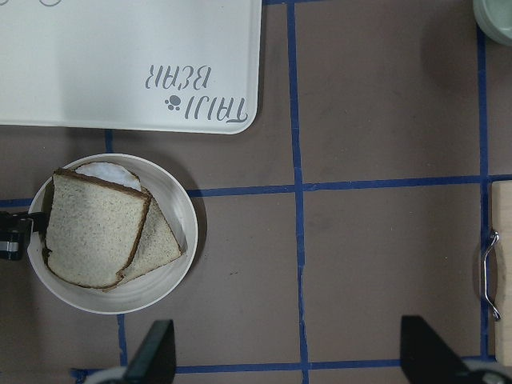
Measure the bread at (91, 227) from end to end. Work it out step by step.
True size ≈ 13.6 cm
Edge pixels: (75, 284), (104, 181)
Size in the image = √((104 − 75)² + (284 − 181)²) = 107 px
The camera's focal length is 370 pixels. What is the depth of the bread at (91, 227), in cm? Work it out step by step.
Distance from the camera = focal length × true size ÷ size in the image = 370 × 13.6 ÷ 107 = 47.0 cm
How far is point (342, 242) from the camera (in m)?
0.481
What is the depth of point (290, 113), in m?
0.473
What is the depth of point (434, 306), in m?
0.483
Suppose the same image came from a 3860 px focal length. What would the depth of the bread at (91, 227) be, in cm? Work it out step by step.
Distance from the camera = focal length × true size ÷ size in the image = 3860 × 13.6 ÷ 107 = 490.6 cm
